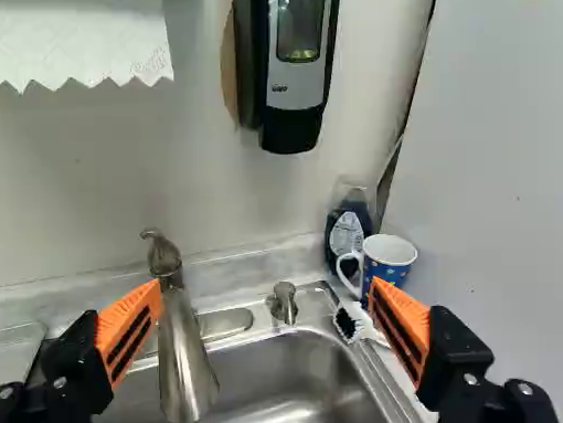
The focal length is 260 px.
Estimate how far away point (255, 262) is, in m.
0.549
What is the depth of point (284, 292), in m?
0.486
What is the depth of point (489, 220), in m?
0.329
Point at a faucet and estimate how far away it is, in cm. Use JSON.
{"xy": [188, 378], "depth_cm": 22.8}
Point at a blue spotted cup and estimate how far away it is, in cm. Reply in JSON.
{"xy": [389, 256], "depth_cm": 44.4}
